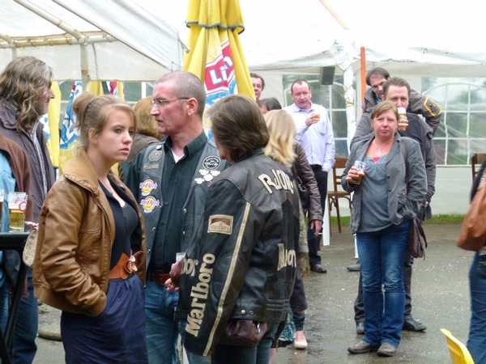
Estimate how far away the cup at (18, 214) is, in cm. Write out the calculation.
Edge pixels: (17, 192), (17, 232)
True size ≈ 15.3 cm
Apparent size = 232 − 192 = 40 px
Focal length ≈ 1860 px
Distance = focal length × true size ÷ apparent size = 1860 × 15.3 ÷ 40 = 711.5 cm
